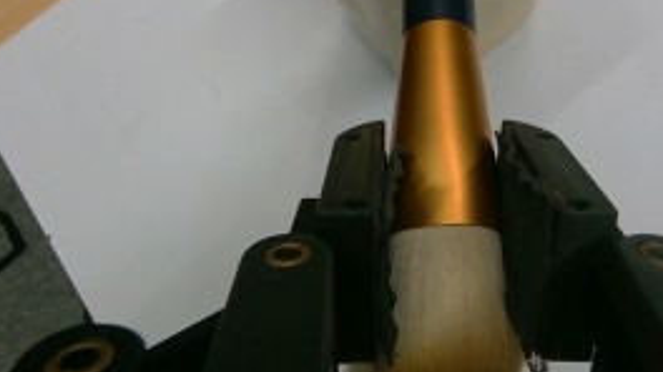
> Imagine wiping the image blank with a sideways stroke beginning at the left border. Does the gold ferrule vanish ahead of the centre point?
No.
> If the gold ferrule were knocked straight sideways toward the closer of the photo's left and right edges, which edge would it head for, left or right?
Right.
